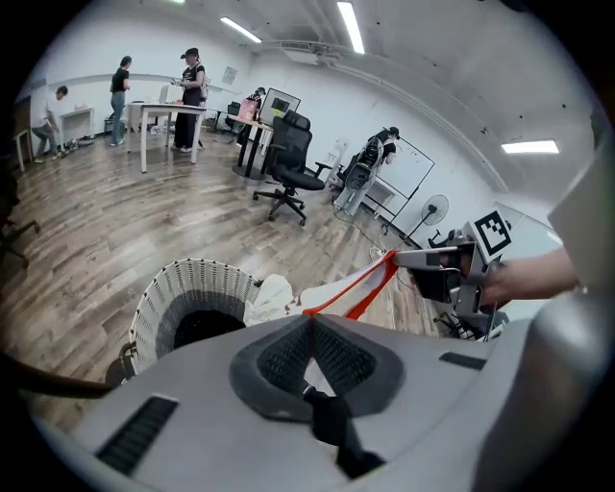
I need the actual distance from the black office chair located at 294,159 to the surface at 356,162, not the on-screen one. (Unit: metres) 1.03 meters
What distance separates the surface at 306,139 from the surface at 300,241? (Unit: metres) 1.24 meters
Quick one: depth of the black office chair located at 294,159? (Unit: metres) 1.51 meters
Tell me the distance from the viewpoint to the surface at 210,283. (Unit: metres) 0.41 meters
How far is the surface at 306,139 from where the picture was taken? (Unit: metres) 1.50 meters
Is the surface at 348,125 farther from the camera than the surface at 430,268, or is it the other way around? the surface at 348,125
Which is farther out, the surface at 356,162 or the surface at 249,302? the surface at 356,162
